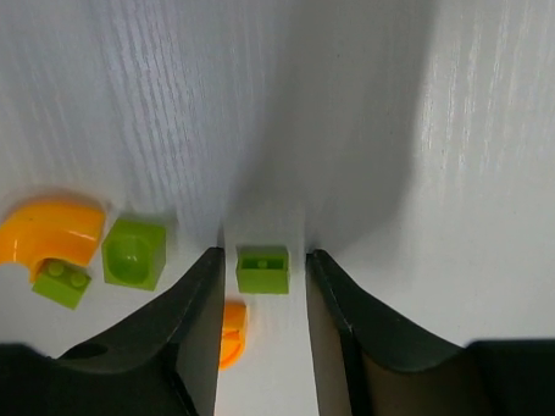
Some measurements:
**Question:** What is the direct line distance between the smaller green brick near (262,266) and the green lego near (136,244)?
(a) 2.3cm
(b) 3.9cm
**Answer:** b

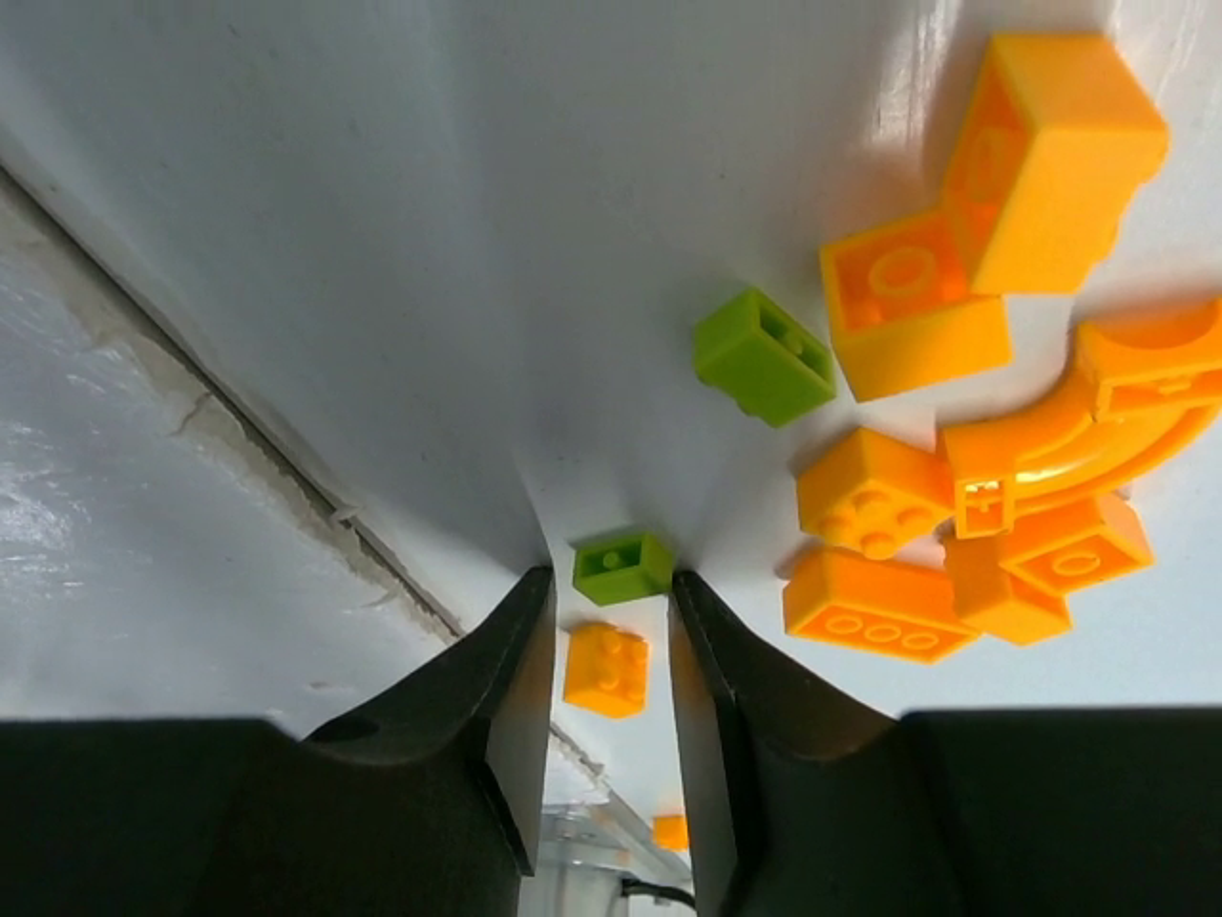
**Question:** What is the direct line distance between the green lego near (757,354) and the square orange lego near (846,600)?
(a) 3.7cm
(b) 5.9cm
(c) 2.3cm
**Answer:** b

